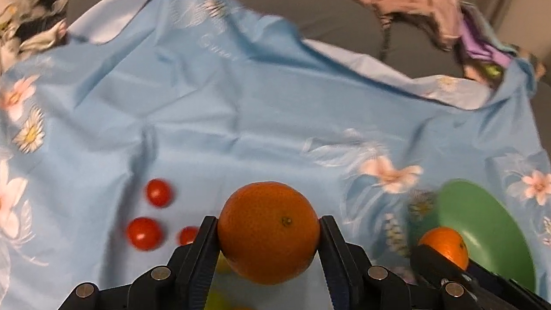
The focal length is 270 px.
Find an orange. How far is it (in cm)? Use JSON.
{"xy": [268, 231], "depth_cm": 9.7}
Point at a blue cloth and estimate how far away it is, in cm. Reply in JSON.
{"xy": [186, 87], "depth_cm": 37.8}
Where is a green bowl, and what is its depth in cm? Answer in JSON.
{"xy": [464, 207], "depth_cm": 30.0}
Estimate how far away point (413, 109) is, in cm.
55.2
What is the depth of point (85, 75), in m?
0.328
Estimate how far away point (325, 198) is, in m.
0.312
